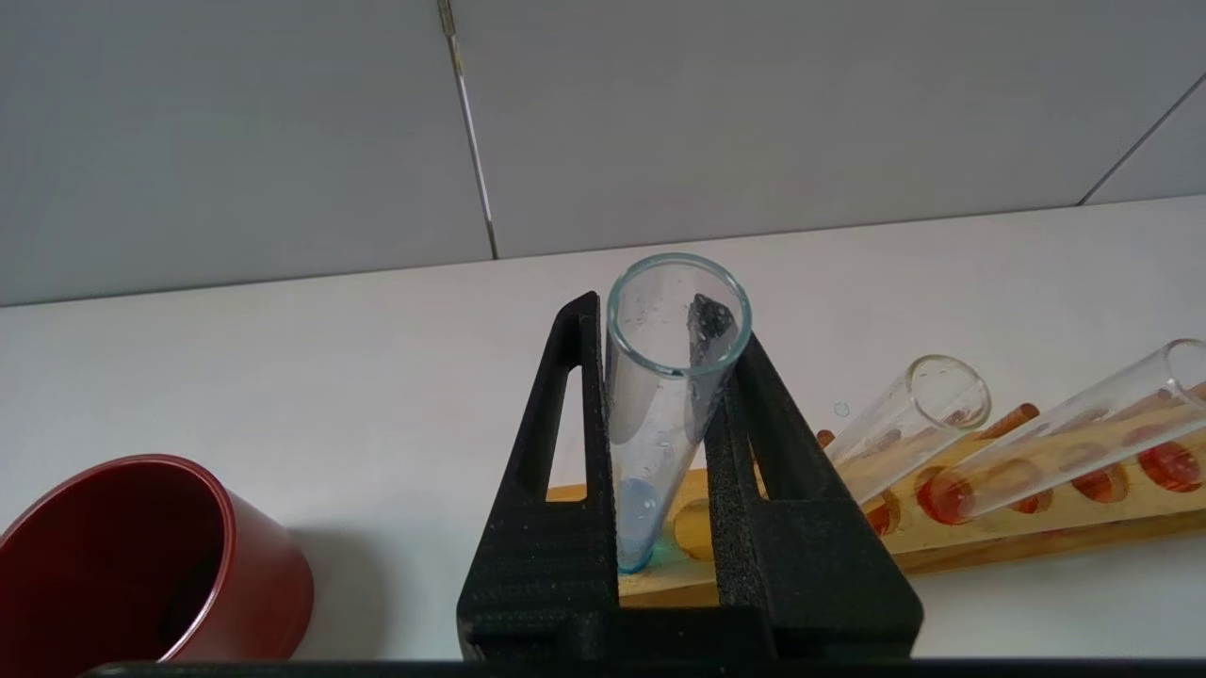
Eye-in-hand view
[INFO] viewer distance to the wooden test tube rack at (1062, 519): 22.1 centimetres.
